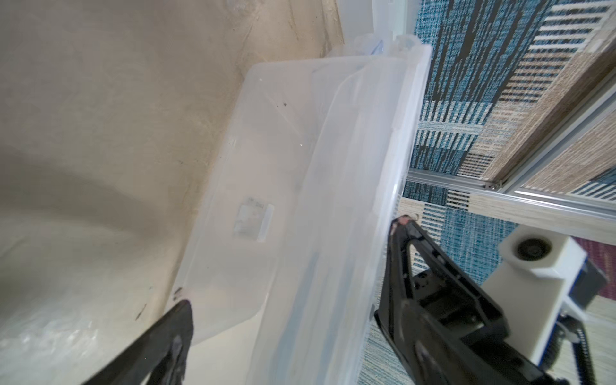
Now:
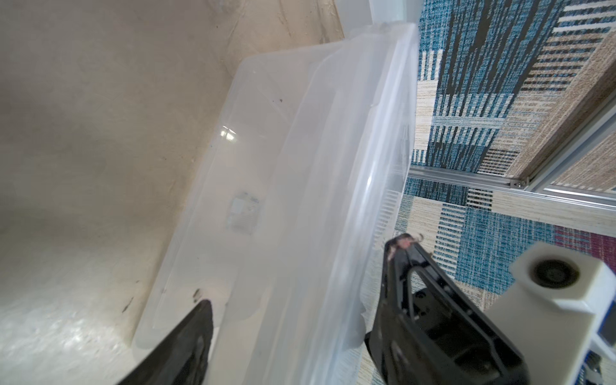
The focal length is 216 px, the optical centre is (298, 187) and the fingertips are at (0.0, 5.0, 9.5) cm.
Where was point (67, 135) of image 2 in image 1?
[89, 140]
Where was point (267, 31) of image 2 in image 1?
[277, 35]
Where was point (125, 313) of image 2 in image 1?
[138, 320]
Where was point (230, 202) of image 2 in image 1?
[238, 208]
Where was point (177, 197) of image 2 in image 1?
[192, 201]
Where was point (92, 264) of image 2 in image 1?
[109, 273]
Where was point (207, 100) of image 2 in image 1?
[221, 104]
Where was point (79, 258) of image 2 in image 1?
[96, 267]
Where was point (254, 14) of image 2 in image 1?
[267, 18]
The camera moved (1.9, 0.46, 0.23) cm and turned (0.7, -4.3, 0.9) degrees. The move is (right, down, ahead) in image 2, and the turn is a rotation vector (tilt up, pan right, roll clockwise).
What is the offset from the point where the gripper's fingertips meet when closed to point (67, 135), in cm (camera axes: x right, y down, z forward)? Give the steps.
Same point in image 1: (89, 140)
Lens distortion: small
With the camera's turn undone = (89, 140) rotated by (-0.7, 4.3, -0.9) degrees = (118, 149)
Parallax in x = 118 − 67 = 51 px
Pixels from centre = 118 − 298 = -180 px
Depth = (focal length × move right − pixels from centre × move ahead) / parallax = (216 × 1.9 − (-180) × 0.23) / 51 = (410.4 − (-41.4)) / 51 = 451.8 / 51 = 8.9 cm
Right of the camera = (x − centre x) × depth / focal length = (67 − 298) × 8.9 / 216 = -9.5 cm
Down from the camera = (y − centre y) × depth / focal length = (135 − 187) × 8.9 / 216 = -2.1 cm
Offset = (right, down, depth) − fingertips = (-9.5, -2.1, 8.9) − (0.0, 5.0, 9.5) = (-9.5, -7.1, -0.6) cm
Between the fingers? no
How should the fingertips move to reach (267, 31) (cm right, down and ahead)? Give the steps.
Same point in image 1: (277, 35)
Lens distortion: small
With the camera's turn undone = (277, 35) rotated by (-0.7, 4.3, -0.9) degrees = (291, 40)
Parallax in x = 291 − 267 = 24 px
Pixels from centre = 291 − 298 = -7 px
Depth = (focal length × move right − pixels from centre × move ahead) / parallax = (216 × 1.9 − (-7) × 0.23) / 24 = (410.4 − (-1.61)) / 24 = 412.01 / 24 = 17.2 cm
Right of the camera ≈ -2.5 cm
Down from the camera ≈ -11.6 cm
Offset = (right, down, depth) − fingertips = (-2.5, -11.6, 17.2) − (0.0, 5.0, 9.5) = (-2.5, -16.6, 7.7) cm
Between the fingers? no
